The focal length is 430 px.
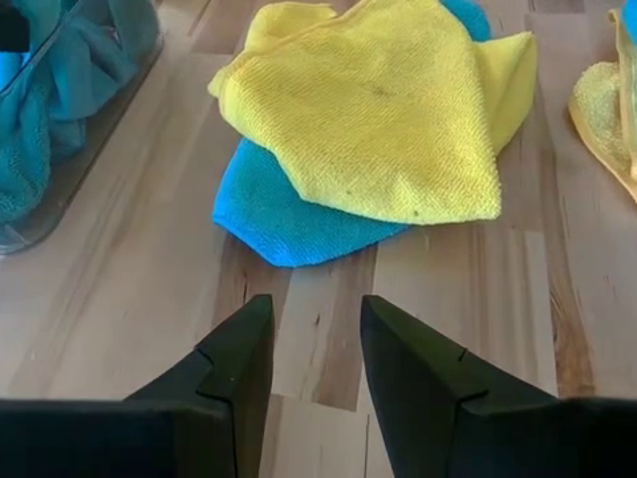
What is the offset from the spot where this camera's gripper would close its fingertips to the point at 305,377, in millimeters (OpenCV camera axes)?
(-7, 46, 95)

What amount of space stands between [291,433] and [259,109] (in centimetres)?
15.4

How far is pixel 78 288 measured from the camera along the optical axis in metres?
0.234

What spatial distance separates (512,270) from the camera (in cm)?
23.2

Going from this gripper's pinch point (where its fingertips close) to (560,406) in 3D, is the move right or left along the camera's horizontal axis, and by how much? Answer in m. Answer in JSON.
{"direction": "right", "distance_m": 0.022}

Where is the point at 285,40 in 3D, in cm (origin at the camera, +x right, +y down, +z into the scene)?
(-1.9, -11.2, 24.2)

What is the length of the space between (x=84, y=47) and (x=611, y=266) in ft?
1.059

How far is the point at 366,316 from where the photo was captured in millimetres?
101

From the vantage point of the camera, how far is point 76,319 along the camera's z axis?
0.736 feet

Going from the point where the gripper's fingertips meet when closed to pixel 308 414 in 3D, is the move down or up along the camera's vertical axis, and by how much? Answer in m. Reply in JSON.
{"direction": "down", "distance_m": 0.061}

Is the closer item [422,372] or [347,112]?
[422,372]

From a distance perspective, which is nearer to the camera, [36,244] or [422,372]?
[422,372]

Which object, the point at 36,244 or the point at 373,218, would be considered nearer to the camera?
the point at 373,218

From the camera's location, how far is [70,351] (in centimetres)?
21.5

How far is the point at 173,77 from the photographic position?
12.87 inches

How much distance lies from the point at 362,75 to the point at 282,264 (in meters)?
0.119

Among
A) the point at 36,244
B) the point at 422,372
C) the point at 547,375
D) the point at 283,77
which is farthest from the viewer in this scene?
the point at 36,244

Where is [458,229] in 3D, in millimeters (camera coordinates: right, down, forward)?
(77, -6, 246)

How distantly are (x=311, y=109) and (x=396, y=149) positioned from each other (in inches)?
1.89

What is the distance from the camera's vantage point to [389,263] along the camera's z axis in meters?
0.236

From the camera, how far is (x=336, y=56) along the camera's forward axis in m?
0.250

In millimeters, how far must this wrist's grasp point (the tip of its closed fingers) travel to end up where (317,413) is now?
106

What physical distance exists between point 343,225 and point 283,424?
0.102 meters

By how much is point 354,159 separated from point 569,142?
0.152 metres

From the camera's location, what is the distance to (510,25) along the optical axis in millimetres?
340

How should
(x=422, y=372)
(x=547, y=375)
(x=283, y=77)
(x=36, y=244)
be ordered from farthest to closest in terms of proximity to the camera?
1. (x=36, y=244)
2. (x=283, y=77)
3. (x=547, y=375)
4. (x=422, y=372)

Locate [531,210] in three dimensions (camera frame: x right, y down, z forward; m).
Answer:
(0.119, -0.016, 0.251)
